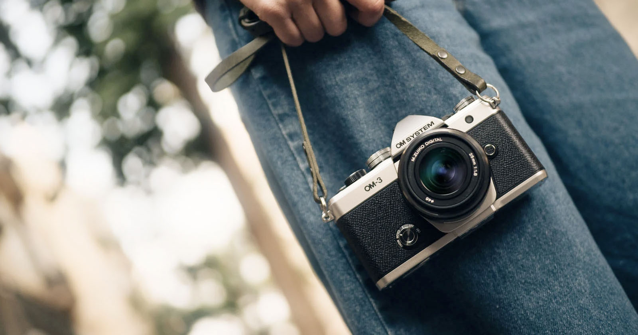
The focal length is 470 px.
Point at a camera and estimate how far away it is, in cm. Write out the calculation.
Position in the image: (433, 186)
Endpoints: (349, 244), (515, 129)
Span in pixels = √((515 - 349)² + (244 - 129)²) = 202 px
True span ≈ 13.0 cm
Distance from the camera = focal length · true span / span in pixels = 470 · 13.0 / 202 = 30.2 cm
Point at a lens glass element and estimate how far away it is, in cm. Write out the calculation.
Position in the image: (443, 170)
Endpoints: (420, 177), (465, 163)
Span in pixels = √((465 - 420)² + (177 - 163)²) = 47 px
True span ≈ 3.1 cm
Distance from the camera = focal length · true span / span in pixels = 470 · 3.1 / 47 = 31.0 cm
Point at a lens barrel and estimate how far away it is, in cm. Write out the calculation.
Position in the image: (444, 174)
Endpoints: (421, 134), (468, 215)
Span in pixels = √((468 - 421)² + (215 - 134)²) = 94 px
True span ≈ 5.8 cm
Distance from the camera = focal length · true span / span in pixels = 470 · 5.8 / 94 = 29.0 cm
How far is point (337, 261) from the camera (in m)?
0.330
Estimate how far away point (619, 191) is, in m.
0.343
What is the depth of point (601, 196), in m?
0.351
